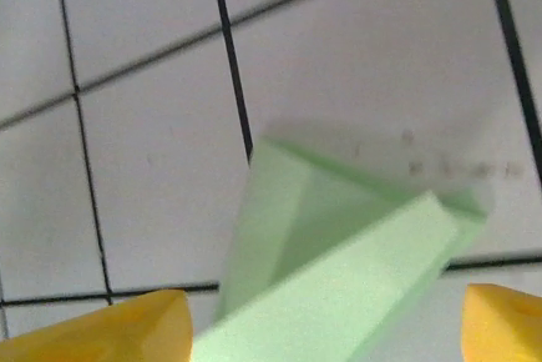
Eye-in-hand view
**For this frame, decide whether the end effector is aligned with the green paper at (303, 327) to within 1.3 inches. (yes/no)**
No.

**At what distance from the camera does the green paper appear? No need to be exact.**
About 6 inches.

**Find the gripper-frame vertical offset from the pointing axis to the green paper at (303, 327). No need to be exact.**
Down 2 inches.

